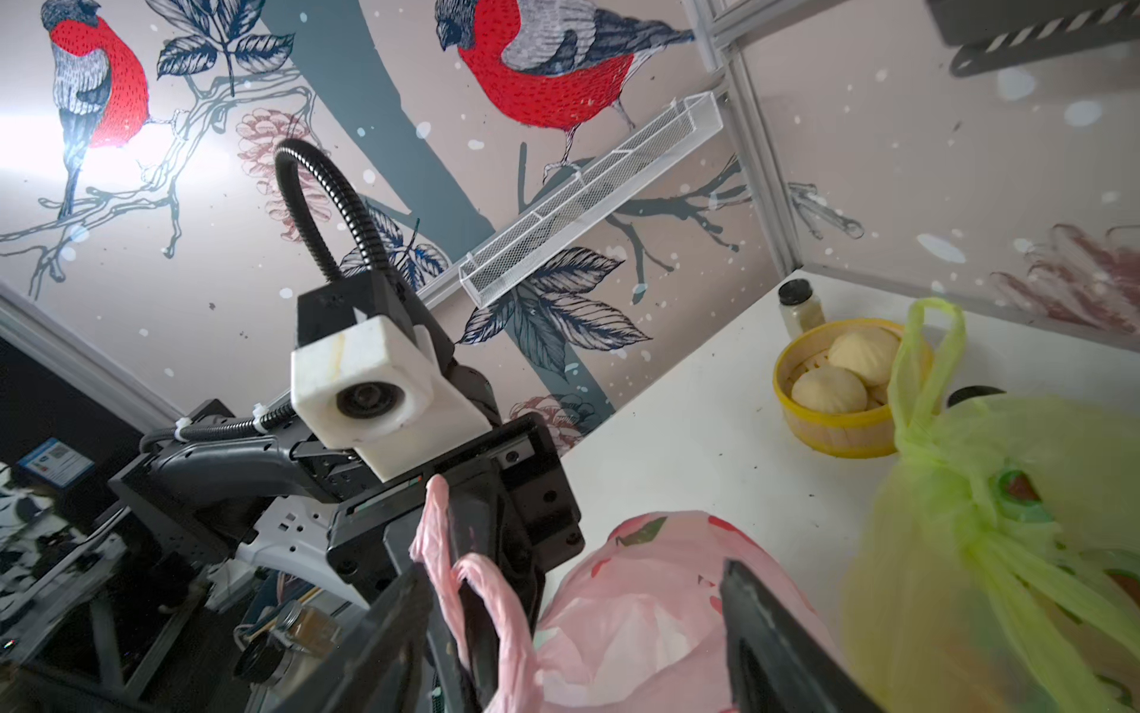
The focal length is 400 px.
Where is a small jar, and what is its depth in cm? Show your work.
Location: (799, 305)
Endpoints: (790, 279), (809, 330)
Span in pixels = sqrt((809 - 790)**2 + (330 - 279)**2) = 54 px
Actual span ~ 7.3 cm
Depth = focal length * actual span / span in pixels = 400 * 7.3 / 54 = 54.1 cm
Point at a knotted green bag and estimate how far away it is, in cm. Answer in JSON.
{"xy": [987, 524], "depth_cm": 22.4}
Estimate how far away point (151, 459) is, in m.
0.322
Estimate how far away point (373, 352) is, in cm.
11.7
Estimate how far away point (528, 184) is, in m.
0.658
